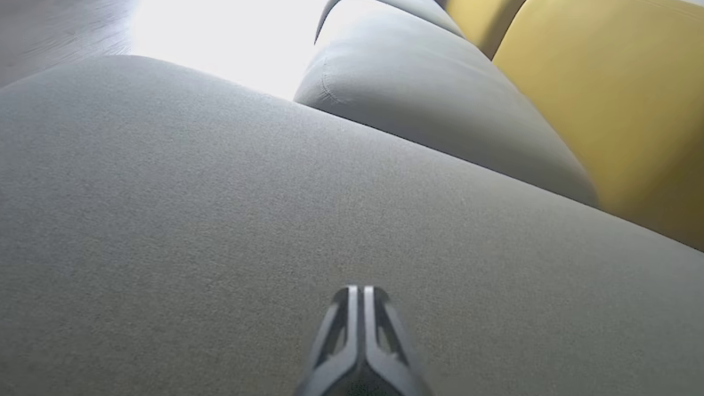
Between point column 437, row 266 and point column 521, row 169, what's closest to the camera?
Point column 437, row 266 is closer to the camera.

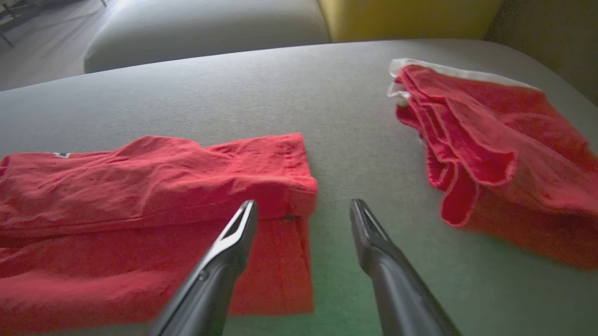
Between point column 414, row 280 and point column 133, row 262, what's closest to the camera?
Point column 414, row 280 is closer to the camera.

